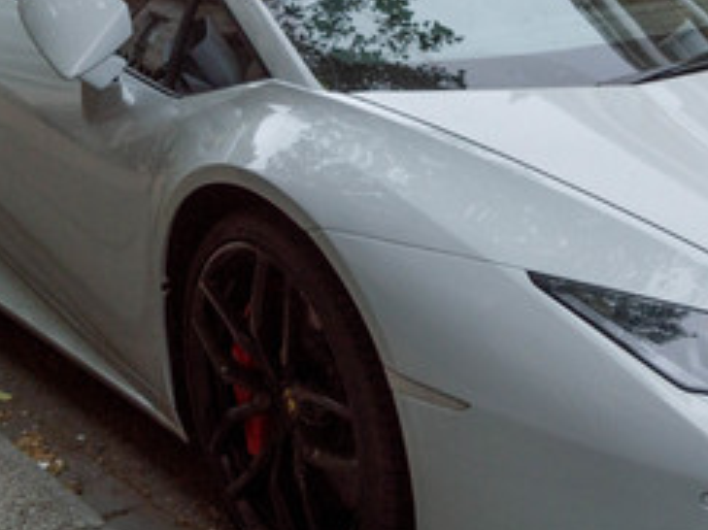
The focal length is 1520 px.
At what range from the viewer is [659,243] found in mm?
2259

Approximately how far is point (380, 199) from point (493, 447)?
1.52 feet

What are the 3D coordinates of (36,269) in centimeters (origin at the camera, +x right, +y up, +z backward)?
(-73, -1, -362)

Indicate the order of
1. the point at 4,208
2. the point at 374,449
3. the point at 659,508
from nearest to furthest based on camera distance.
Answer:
the point at 659,508
the point at 374,449
the point at 4,208

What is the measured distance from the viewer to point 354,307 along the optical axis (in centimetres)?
250

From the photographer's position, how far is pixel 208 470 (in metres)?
3.28

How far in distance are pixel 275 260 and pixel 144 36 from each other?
2.70 feet

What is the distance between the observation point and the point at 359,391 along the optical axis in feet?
8.12

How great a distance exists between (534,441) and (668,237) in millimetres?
373

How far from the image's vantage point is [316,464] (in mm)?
2663

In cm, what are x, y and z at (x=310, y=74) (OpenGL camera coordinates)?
(-8, 35, -280)

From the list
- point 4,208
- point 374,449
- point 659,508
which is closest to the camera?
point 659,508

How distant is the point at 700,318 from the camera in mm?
2156

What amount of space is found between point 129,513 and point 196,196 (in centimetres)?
74

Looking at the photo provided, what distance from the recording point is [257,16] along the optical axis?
9.65 ft

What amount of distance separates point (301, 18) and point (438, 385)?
925mm

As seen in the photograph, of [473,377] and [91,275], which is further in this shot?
[91,275]

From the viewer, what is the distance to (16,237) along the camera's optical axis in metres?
3.70

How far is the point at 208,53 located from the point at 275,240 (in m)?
0.56

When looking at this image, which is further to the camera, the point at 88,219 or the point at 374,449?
the point at 88,219

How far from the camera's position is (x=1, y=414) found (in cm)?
374

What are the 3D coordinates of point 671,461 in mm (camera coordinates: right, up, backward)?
(436, -271, -2067)

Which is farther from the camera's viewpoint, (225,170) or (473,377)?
(225,170)
